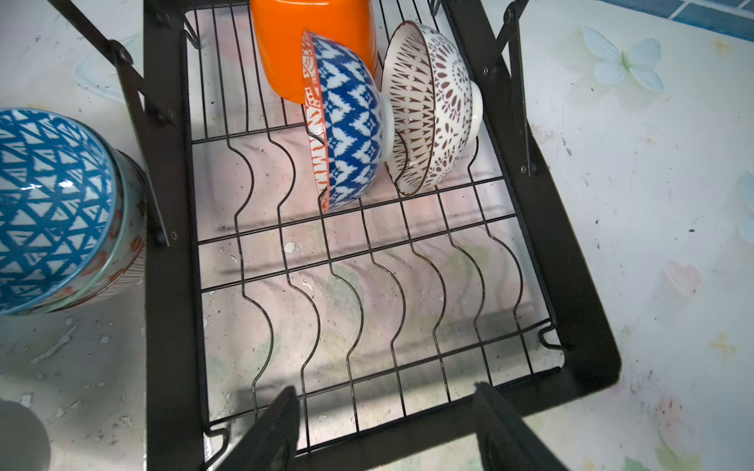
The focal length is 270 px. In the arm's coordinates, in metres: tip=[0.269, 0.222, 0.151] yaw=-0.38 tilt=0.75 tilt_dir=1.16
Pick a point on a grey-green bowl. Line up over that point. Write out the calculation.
Grey-green bowl: pixel (127, 244)
Where the gripper would land: (376, 357)
Gap right in the picture ≈ -0.160 m
Gap up in the picture ≈ 0.071 m
Picture right, in the arm's axes = (cos(yaw), sin(yaw)) = (cos(-0.38), sin(-0.38)) = (0.929, -0.371)
Picture up, in the arm's axes = (-sin(yaw), cos(yaw)) = (0.371, 0.929)
Move = gap right · picture right + gap up · picture up = -0.160 · (0.929, -0.371) + 0.071 · (0.371, 0.929) = (-0.122, 0.125) m
Goal = tip + move = (0.269, 0.222) + (-0.122, 0.125) = (0.147, 0.347) m
Length of the move = √((-0.122)² + 0.125²) = 0.175 m
Already lined up (within 0.02 m)? 0.175 ≥ 0.02, so no
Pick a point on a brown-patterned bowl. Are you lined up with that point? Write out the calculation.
Brown-patterned bowl: pixel (436, 106)
Where the gripper would land: (376, 357)
Gap right in the picture ≈ 0.034 m
Gap up in the picture ≈ 0.142 m
Picture right, in the arm's axes = (cos(yaw), sin(yaw)) = (cos(-0.38), sin(-0.38)) = (0.929, -0.371)
Picture up, in the arm's axes = (-sin(yaw), cos(yaw)) = (0.371, 0.929)
Move = gap right · picture right + gap up · picture up = 0.034 · (0.929, -0.371) + 0.142 · (0.371, 0.929) = (0.084, 0.119) m
Goal = tip + move = (0.269, 0.222) + (0.084, 0.119) = (0.353, 0.341) m
Length of the move = √(0.084² + 0.119²) = 0.146 m
Lined up (within 0.02 m)? 0.146 ≥ 0.02, so no
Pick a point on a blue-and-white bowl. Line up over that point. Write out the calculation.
Blue-and-white bowl: pixel (354, 130)
Where the gripper would land: (376, 357)
Gap right in the picture ≈ -0.015 m
Gap up in the picture ≈ 0.129 m
Picture right, in the arm's axes = (cos(yaw), sin(yaw)) = (cos(-0.38), sin(-0.38)) = (0.929, -0.371)
Picture up, in the arm's axes = (-sin(yaw), cos(yaw)) = (0.371, 0.929)
Move = gap right · picture right + gap up · picture up = -0.015 · (0.929, -0.371) + 0.129 · (0.371, 0.929) = (0.034, 0.125) m
Goal = tip + move = (0.269, 0.222) + (0.034, 0.125) = (0.303, 0.347) m
Length of the move = √(0.034² + 0.125²) = 0.130 m
Already lined up (within 0.02 m)? 0.130 ≥ 0.02, so no
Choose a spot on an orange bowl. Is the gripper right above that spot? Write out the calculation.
Orange bowl: pixel (314, 17)
Where the gripper would land: (376, 357)
Gap right in the picture ≈ -0.047 m
Gap up in the picture ≈ 0.223 m
Picture right, in the arm's axes = (cos(yaw), sin(yaw)) = (cos(-0.38), sin(-0.38)) = (0.929, -0.371)
Picture up, in the arm's axes = (-sin(yaw), cos(yaw)) = (0.371, 0.929)
Move = gap right · picture right + gap up · picture up = -0.047 · (0.929, -0.371) + 0.223 · (0.371, 0.929) = (0.039, 0.225) m
Goal = tip + move = (0.269, 0.222) + (0.039, 0.225) = (0.308, 0.447) m
Length of the move = √(0.039² + 0.225²) = 0.228 m
Lined up (within 0.02 m)? 0.228 ≥ 0.02, so no
